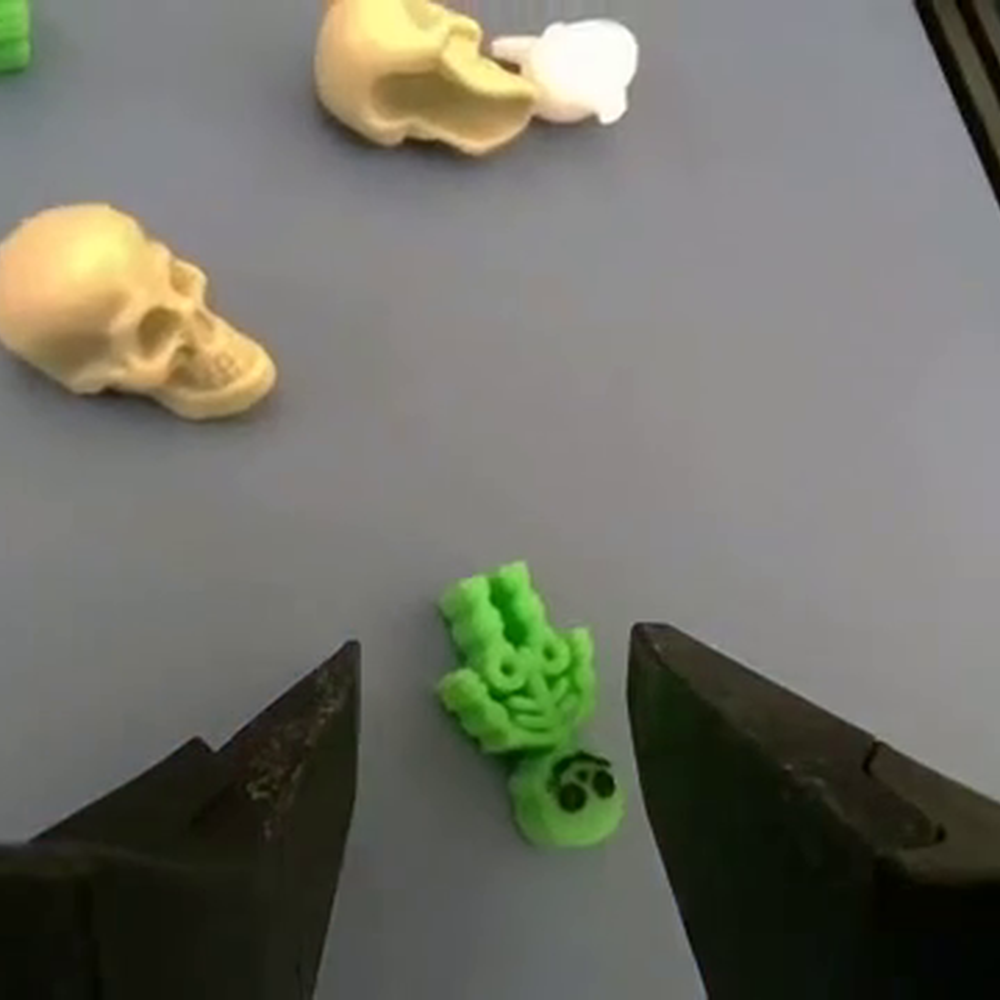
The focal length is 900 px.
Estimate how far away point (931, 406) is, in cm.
16.4
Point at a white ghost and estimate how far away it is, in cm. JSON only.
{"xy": [579, 59], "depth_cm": 14.8}
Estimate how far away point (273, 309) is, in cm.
13.0
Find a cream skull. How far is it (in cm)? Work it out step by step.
Pixel: (101, 315)
Endpoints: (3, 239), (250, 404)
Span in pixels = sqrt((250 - 3)^2 + (404 - 239)^2) = 297 px
Physical span ≈ 3.5 cm
Distance = focal length * physical span / span in pixels = 900 * 3.5 / 297 = 10.6 cm
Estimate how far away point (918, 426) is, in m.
0.162
